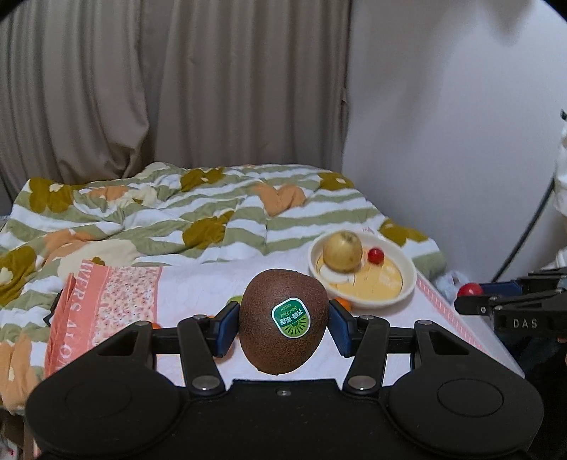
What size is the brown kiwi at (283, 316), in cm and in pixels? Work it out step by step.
Actual size ≈ 5.9 cm
Edge pixels: (272, 374), (292, 270)
Apparent size = √((292 − 272)² + (374 − 270)²) = 106 px
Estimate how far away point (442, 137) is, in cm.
81.2
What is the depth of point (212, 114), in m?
1.273
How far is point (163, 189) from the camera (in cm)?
105.8
